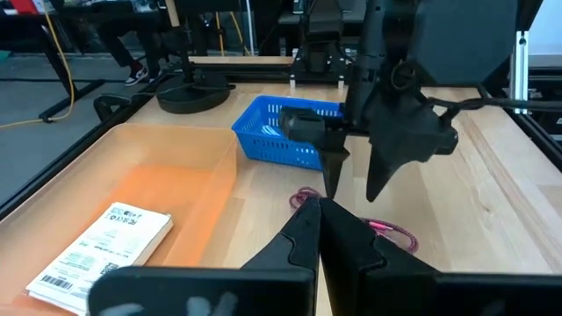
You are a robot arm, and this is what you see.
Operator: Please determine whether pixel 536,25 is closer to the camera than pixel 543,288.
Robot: No.
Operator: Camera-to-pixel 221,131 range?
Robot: 0.387 m.
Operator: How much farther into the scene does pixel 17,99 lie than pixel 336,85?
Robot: 2.093 m.
